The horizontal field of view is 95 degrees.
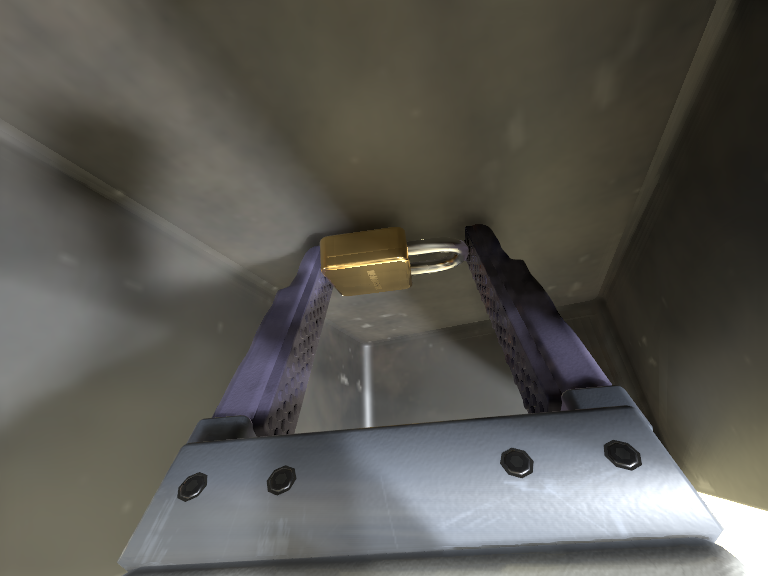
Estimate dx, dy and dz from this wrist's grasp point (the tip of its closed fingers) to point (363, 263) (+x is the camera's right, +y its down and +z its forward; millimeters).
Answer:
(-15, 7, -28)

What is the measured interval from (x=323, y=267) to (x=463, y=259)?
0.061 meters

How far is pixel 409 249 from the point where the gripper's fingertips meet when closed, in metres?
0.024

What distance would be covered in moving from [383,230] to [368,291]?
0.130 ft

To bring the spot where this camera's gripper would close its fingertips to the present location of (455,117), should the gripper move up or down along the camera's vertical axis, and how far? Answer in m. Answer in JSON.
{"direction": "up", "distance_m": 0.035}

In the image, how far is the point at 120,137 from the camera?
10.6cm

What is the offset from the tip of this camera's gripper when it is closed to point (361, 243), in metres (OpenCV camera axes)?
(-0.015, -0.001, -0.026)

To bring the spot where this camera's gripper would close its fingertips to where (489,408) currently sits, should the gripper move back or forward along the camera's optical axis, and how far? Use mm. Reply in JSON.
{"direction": "forward", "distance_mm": 91}

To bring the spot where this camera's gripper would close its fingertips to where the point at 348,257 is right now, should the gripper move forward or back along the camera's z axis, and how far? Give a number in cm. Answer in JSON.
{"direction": "back", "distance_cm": 2.7}

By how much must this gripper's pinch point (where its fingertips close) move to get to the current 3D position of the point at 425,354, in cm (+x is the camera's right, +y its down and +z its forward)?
(2.7, 7.1, 12.2)

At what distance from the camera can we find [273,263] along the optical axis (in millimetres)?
178

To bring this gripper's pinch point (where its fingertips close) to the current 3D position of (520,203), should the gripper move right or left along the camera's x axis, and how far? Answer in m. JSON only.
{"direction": "right", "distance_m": 0.051}

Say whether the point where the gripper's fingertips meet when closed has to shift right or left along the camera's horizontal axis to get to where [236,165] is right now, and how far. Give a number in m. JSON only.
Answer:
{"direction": "left", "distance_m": 0.056}

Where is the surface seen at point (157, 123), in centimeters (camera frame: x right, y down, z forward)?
(-6.6, -4.8, 10.3)

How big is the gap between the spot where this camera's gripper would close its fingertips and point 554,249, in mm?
84

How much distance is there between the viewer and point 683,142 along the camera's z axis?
4.60 inches

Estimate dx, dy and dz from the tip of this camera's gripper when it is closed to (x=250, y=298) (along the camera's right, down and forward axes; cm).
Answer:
(-7.7, 2.3, 1.9)

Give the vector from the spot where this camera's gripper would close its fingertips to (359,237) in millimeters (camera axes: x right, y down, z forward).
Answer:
(-16, -3, -25)

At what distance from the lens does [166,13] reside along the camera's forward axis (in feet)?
0.258

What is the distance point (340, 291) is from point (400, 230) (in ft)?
0.148
